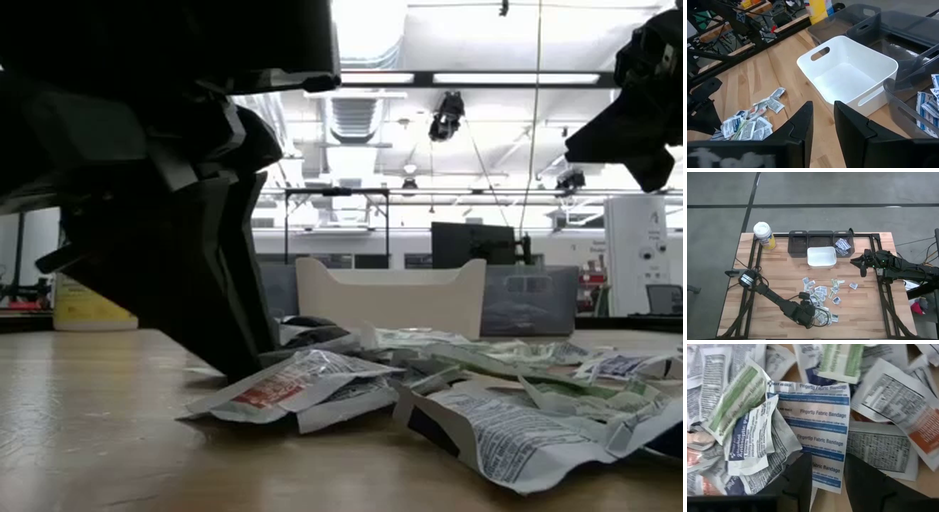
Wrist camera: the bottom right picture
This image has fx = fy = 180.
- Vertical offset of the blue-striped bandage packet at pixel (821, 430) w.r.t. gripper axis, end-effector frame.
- up: 0.9in
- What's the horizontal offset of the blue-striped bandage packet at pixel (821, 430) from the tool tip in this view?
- left: 0.2in
